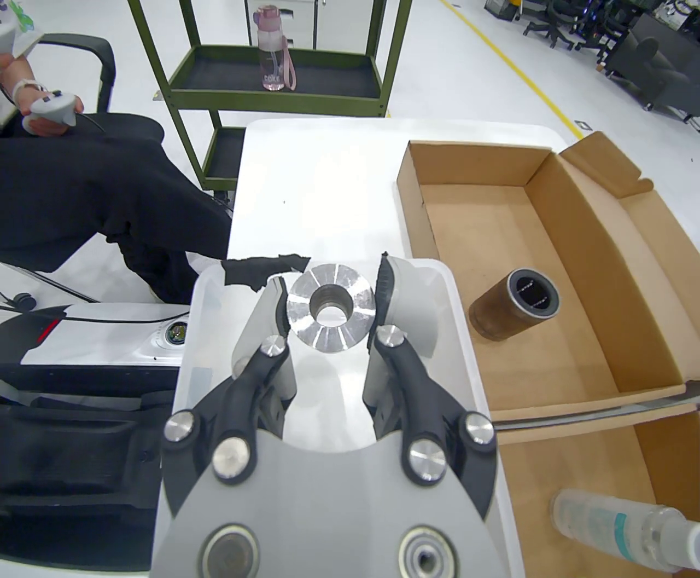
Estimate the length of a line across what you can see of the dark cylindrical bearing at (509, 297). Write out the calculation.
True size ≈ 5.1 cm
Edges: (501, 279), (525, 330)
Apparent size = √((525 − 501)² + (330 − 279)²) = 56 px
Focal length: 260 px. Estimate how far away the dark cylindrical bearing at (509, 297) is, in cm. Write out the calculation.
Distance from the camera = focal length × true size ÷ apparent size = 260 × 5.1 ÷ 56 = 23.7 cm
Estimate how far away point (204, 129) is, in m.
1.33
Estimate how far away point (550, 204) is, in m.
0.35
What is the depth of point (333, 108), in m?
0.77
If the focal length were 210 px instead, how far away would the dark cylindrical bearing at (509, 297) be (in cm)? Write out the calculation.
Distance from the camera = focal length × true size ÷ apparent size = 210 × 5.1 ÷ 56 = 19.1 cm
